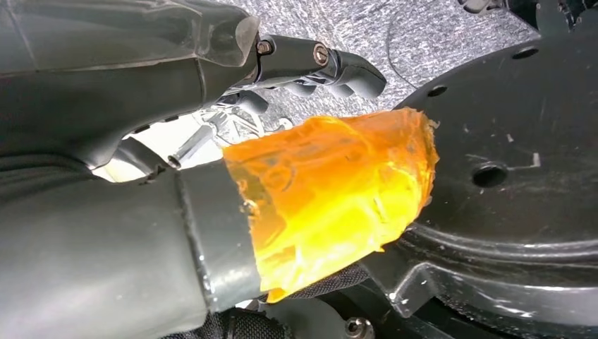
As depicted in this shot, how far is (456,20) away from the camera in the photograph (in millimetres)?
578

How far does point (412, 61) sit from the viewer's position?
0.665m

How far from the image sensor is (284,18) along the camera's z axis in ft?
2.453

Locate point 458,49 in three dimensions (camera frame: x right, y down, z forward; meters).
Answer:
(0.318, -0.244, 0.607)

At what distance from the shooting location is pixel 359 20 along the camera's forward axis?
66.5cm

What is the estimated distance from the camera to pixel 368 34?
674 millimetres

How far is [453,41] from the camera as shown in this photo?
0.603 m

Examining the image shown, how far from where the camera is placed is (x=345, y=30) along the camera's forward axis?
2.276ft

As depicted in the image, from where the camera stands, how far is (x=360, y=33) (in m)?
0.681

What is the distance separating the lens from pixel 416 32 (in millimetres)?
626

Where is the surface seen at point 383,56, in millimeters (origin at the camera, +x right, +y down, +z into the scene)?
(191, -261, 687)
